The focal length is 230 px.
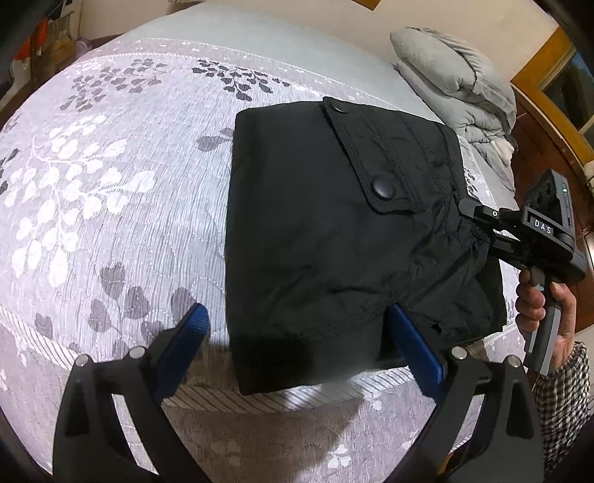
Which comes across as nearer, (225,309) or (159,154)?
(225,309)

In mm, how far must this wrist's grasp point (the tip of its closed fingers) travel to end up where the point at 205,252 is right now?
75

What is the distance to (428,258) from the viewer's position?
142 millimetres

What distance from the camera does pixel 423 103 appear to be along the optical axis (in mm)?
795

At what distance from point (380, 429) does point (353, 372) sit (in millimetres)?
108

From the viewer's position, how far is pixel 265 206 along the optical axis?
0.15 metres

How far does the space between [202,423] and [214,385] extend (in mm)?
31

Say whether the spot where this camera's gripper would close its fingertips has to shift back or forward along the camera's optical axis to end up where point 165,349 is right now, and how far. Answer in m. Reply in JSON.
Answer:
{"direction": "back", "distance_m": 0.063}

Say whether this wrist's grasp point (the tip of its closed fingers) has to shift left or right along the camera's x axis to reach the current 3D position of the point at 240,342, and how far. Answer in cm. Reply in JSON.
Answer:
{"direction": "left", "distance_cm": 3.2}

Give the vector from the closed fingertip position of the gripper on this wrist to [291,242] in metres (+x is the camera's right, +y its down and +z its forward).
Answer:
(-0.004, -0.036, 0.003)

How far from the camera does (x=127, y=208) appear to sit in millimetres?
139

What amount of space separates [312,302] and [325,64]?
0.72 meters

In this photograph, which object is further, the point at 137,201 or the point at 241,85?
the point at 241,85

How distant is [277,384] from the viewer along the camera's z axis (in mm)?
115

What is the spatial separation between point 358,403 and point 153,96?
41.2cm

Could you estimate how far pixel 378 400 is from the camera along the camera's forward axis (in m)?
0.16

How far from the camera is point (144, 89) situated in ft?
0.68

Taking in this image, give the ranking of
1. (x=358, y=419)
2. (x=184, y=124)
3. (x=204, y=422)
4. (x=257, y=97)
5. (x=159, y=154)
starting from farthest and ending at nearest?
(x=257, y=97) → (x=184, y=124) → (x=159, y=154) → (x=358, y=419) → (x=204, y=422)

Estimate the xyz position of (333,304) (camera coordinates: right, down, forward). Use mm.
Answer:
(19, 32, 119)

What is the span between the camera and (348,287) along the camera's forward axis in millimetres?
123

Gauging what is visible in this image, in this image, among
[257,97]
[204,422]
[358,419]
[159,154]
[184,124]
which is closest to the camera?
[204,422]

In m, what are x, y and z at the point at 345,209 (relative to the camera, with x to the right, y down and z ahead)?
(0.030, -0.023, 0.144)

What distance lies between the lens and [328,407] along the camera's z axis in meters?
0.14

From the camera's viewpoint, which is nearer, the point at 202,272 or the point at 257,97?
the point at 202,272

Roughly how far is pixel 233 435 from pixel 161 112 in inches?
12.58

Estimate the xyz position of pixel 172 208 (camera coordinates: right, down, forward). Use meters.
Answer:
(-0.097, -0.028, 0.155)

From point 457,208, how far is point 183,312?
23.9 cm
